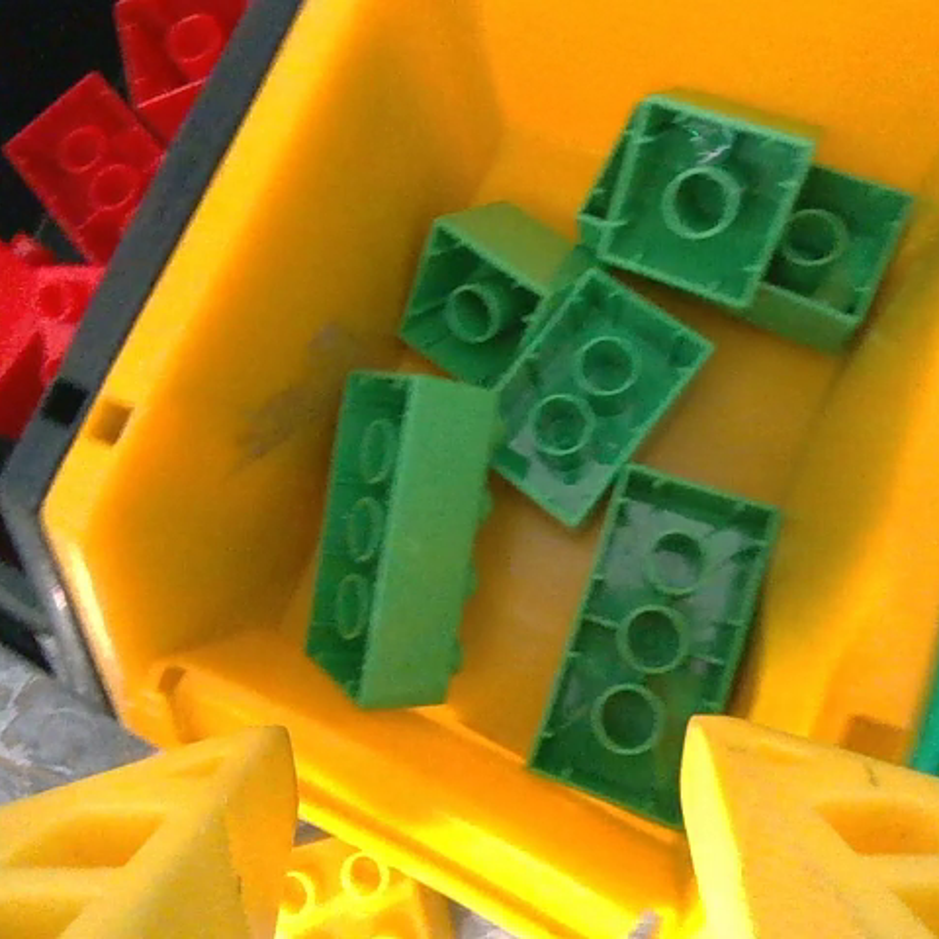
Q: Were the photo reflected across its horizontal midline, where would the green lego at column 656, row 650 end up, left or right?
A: right
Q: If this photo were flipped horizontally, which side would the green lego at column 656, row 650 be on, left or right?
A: left
